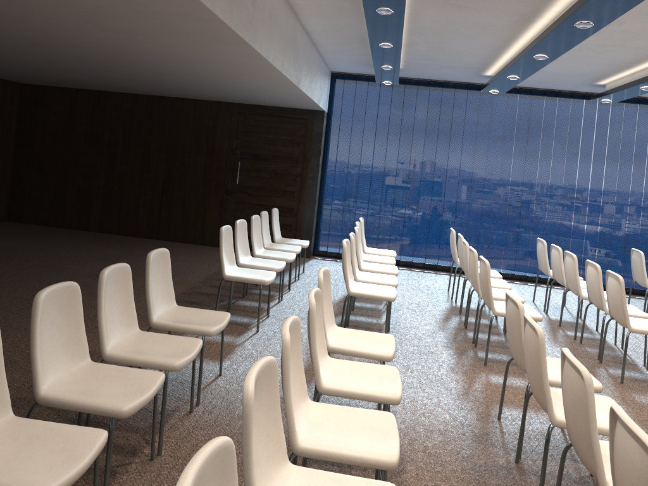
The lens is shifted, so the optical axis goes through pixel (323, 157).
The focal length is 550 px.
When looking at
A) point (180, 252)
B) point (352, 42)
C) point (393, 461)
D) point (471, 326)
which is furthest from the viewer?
point (180, 252)

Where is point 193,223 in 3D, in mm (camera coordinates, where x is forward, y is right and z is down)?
(9404, -2216, 1125)

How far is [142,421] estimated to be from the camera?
10.6ft

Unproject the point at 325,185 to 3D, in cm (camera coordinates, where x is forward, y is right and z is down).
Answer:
(939, 3, 47)

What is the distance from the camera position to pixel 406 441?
3321 mm

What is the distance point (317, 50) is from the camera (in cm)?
770

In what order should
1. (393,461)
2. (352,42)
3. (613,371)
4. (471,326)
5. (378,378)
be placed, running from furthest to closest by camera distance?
(352,42) → (471,326) → (613,371) → (378,378) → (393,461)

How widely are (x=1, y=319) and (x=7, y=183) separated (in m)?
5.82

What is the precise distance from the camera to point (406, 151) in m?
9.25

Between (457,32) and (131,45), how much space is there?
11.0ft

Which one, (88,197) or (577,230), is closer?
(577,230)

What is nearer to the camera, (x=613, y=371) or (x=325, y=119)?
(x=613, y=371)

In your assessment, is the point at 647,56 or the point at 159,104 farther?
the point at 159,104

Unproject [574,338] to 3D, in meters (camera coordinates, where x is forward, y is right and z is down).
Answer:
(5.91, 2.67, 1.93)

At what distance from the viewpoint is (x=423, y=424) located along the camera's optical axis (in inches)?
140

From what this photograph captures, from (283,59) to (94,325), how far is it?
2.99 meters

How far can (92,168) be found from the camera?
380 inches

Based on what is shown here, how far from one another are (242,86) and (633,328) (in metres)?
4.92

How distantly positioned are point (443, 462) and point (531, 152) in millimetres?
6716

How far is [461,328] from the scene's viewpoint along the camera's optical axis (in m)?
5.92

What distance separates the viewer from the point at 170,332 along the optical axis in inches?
159

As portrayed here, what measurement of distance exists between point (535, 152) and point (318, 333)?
6853mm

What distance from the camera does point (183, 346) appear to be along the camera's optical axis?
3.24 metres
